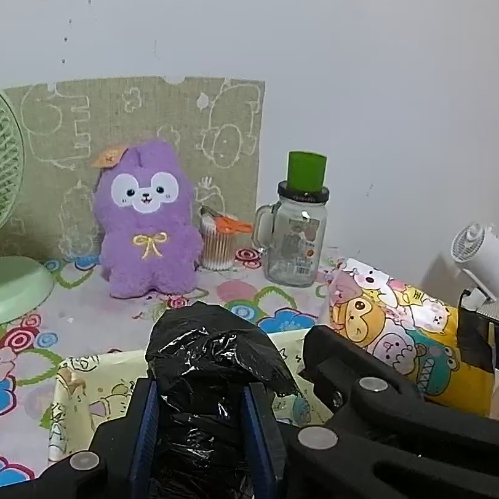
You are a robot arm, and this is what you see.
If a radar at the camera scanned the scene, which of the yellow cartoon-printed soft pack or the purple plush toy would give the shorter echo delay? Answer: the yellow cartoon-printed soft pack
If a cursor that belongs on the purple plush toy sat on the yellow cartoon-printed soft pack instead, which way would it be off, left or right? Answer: right
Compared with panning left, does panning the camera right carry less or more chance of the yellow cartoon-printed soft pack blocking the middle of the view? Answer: more
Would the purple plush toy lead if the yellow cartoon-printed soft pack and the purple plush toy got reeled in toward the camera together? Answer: no
